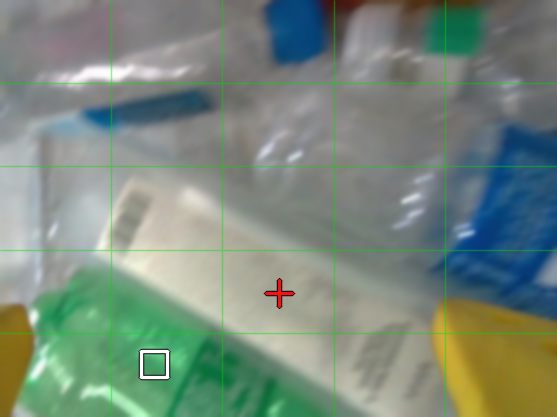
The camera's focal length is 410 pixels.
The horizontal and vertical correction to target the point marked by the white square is 2.9 centimetres to the left and 6.1 centimetres down.
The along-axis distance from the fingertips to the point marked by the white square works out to 3.7 centimetres.
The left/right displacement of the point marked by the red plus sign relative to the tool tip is 1.7 centimetres to the right.
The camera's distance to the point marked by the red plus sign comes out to 13.9 centimetres.
